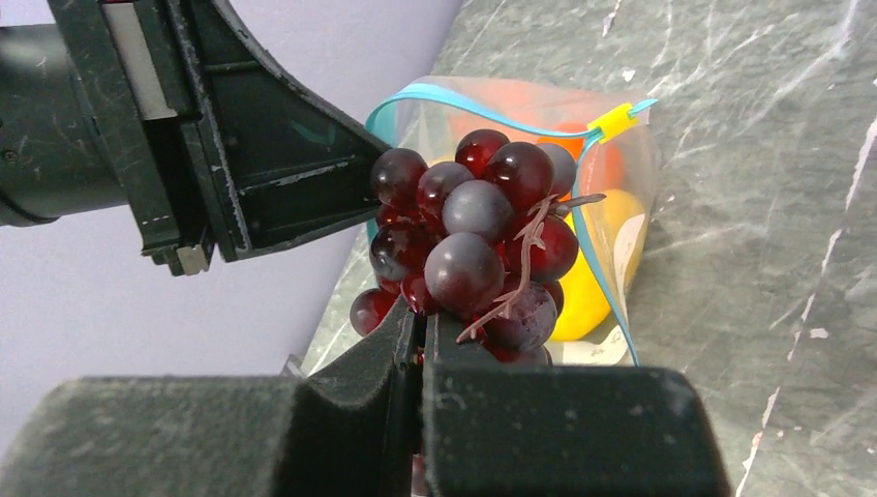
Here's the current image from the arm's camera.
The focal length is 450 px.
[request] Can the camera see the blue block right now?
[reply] no
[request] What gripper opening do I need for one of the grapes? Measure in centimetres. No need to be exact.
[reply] roughly 2 cm
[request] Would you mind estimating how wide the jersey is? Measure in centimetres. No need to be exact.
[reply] No jersey in view, so I can't say.
